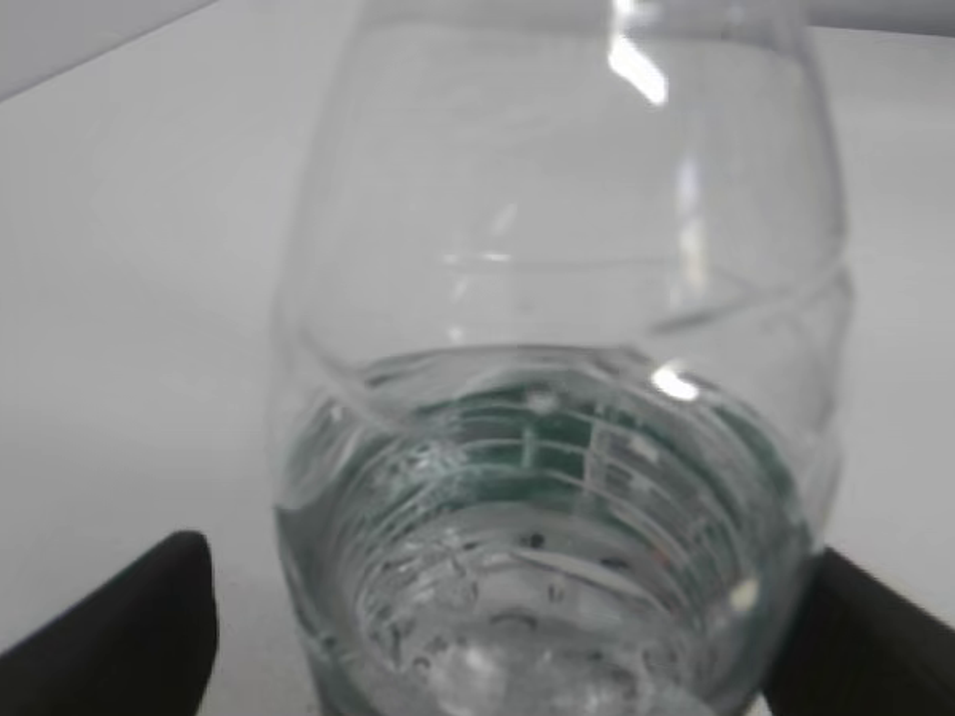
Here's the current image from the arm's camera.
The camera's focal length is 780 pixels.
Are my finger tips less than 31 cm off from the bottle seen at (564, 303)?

yes

